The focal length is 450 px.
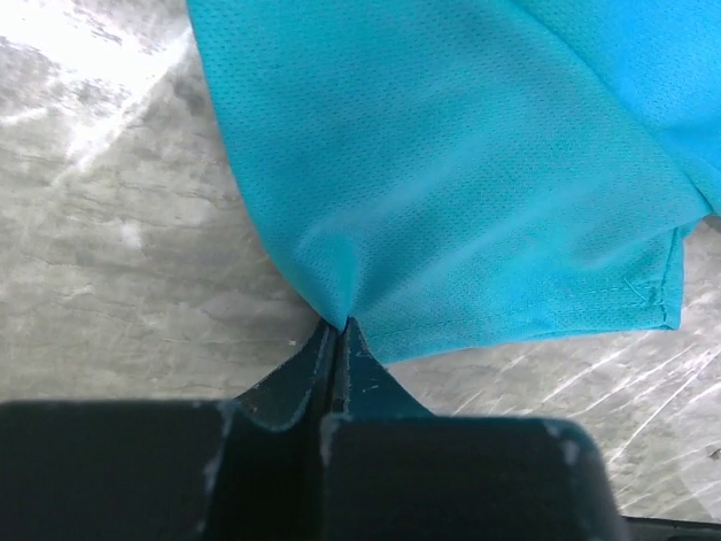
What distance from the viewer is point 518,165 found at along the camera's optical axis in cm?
13.0

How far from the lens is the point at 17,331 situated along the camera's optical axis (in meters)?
0.128

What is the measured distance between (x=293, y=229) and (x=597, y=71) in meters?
0.093

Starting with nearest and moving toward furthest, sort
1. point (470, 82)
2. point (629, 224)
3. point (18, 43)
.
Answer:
point (18, 43) → point (470, 82) → point (629, 224)

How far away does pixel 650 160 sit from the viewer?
0.136 metres

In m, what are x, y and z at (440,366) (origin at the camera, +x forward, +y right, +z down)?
(0.177, 0.031, 0.038)

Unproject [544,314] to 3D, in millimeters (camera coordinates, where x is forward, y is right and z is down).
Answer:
(167, 69, 16)

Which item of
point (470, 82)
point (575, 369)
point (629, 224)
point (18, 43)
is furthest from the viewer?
point (575, 369)

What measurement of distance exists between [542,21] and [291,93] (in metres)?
0.065

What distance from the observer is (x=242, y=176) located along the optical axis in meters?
0.115

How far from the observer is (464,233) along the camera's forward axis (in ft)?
0.452

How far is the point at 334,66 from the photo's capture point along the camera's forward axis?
4.22 inches

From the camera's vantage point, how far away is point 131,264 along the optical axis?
12.4 centimetres

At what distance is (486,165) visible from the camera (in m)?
0.128

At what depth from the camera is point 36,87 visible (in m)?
0.096

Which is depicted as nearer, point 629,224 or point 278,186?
point 278,186

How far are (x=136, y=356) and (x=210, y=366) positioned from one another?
0.077 feet

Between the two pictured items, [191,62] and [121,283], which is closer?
[191,62]

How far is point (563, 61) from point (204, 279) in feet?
0.376

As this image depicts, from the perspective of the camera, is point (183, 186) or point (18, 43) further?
point (183, 186)

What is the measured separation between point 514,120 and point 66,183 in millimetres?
117

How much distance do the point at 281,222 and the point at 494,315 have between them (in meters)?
0.086

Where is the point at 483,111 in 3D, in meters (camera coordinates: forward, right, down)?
(0.120, 0.033, -0.042)
